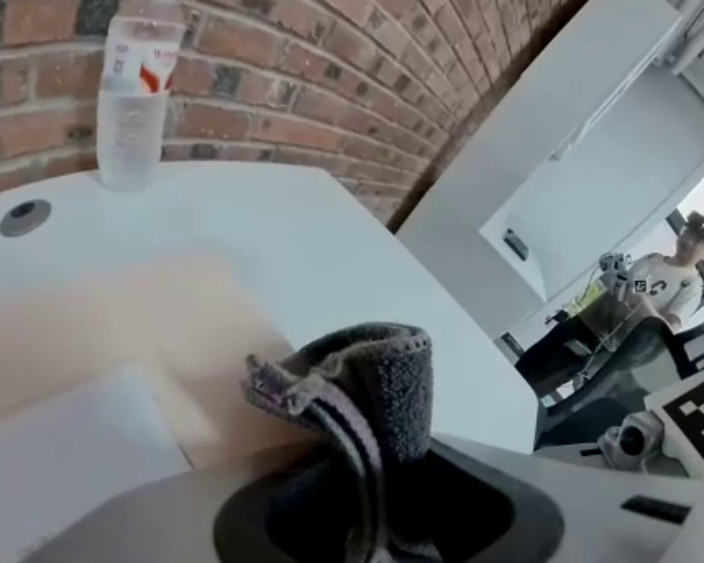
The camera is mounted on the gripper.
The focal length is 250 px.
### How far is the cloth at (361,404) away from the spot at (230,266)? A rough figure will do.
about 21 cm

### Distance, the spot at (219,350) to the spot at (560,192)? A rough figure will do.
about 213 cm

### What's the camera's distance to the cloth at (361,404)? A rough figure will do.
about 8 cm

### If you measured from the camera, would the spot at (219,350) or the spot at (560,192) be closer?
the spot at (219,350)

